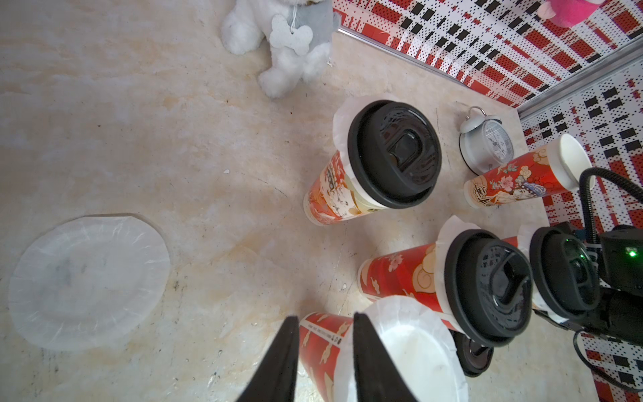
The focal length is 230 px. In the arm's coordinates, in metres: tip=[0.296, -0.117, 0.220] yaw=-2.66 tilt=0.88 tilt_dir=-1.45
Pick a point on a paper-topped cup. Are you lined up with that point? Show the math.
Paper-topped cup: pixel (320, 347)
Spot straight below the gripper: (256, 298)
Error right in the image: about 0.044 m
Error up in the image: about -0.033 m
Image right, in the arm's axes = (cos(yaw), sin(yaw)) = (cos(-2.66), sin(-2.66)) = (-0.886, -0.463)
Image up, in the arm's axes = (-sin(yaw), cos(yaw)) = (0.463, -0.886)
Move = error right * image right + error up * image up = 0.044 * (-0.886, -0.463) + (-0.033) * (0.463, -0.886) = (-0.054, 0.009) m
Goal = tip + move = (0.296, -0.117) + (-0.054, 0.009) = (0.242, -0.108) m
Distance to move = sqrt((-0.054)^2 + 0.009^2) = 0.055 m
Lined up (within 0.02 m)? 0.055 >= 0.02, so no
